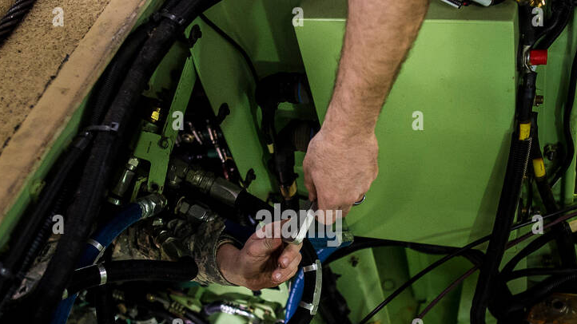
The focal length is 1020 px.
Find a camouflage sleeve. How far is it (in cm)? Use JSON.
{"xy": [177, 246], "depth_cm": 147.4}
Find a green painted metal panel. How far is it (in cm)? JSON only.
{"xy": [447, 109], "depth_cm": 139.2}
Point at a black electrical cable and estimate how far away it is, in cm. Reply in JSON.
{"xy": [136, 84], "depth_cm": 122.1}
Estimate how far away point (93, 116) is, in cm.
120.6
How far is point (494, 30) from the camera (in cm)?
127.9
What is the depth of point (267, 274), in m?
1.406
